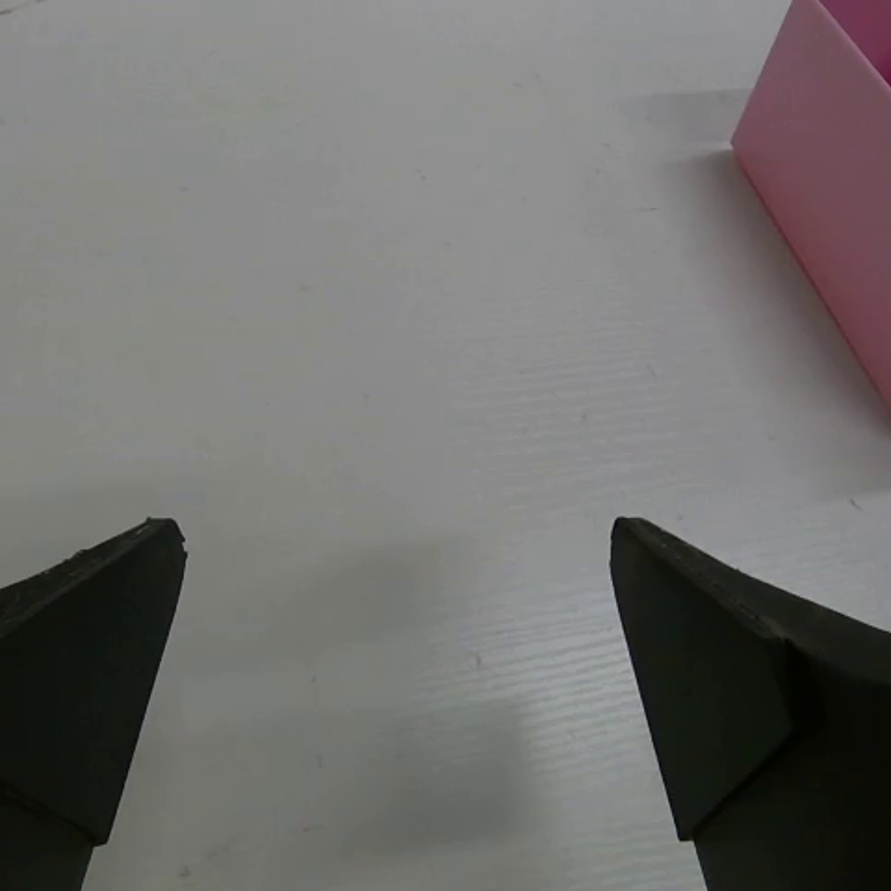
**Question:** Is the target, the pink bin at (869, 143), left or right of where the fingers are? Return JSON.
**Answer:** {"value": "right"}

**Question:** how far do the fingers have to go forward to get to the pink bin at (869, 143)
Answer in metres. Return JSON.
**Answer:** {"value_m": 0.158}

